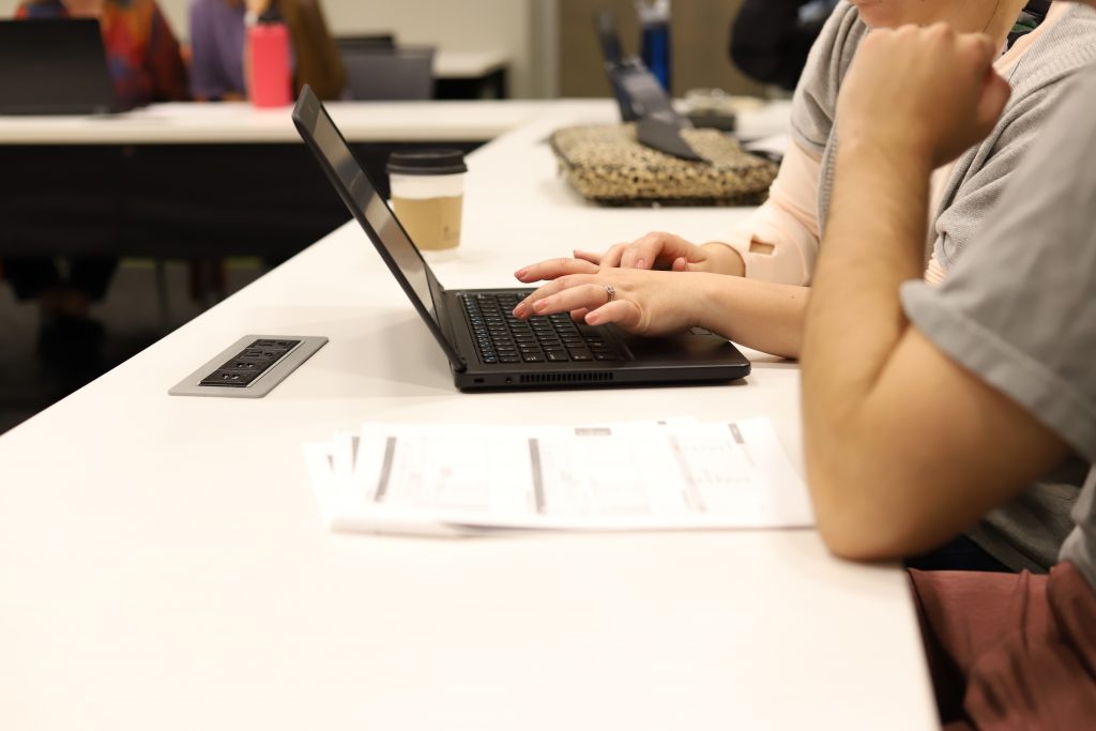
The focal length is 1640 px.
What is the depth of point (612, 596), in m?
0.93
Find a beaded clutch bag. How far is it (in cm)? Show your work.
Pixel: (659, 172)
Edge pixels: (557, 156), (772, 179)
Size in the image = sqrt((772 - 557)**2 + (179 - 156)**2) = 216 px
Real size ~ 23.7 cm
Depth = focal length * real size / size in the image = 1640 * 23.7 / 216 = 179.9 cm
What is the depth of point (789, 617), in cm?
91.5
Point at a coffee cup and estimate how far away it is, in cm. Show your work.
Pixel: (428, 195)
Edge pixels: (421, 150), (438, 249)
Size in the image = sqrt((438 - 421)**2 + (249 - 150)**2) = 100 px
Real size ~ 9.5 cm
Depth = focal length * real size / size in the image = 1640 * 9.5 / 100 = 155.8 cm
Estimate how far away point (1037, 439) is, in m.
0.89
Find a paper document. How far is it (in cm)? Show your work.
Pixel: (554, 475)
Edge pixels: (314, 481), (801, 481)
Size in the image = 801 - 314 = 487 px
Real size ~ 30.6 cm
Depth = focal length * real size / size in the image = 1640 * 30.6 / 487 = 103.0 cm
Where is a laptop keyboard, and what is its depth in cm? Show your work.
Pixel: (532, 334)
Edge pixels: (466, 315), (624, 359)
Size in the image = sqrt((624 - 466)**2 + (359 - 315)**2) = 164 px
Real size ~ 12.5 cm
Depth = focal length * real size / size in the image = 1640 * 12.5 / 164 = 125.0 cm
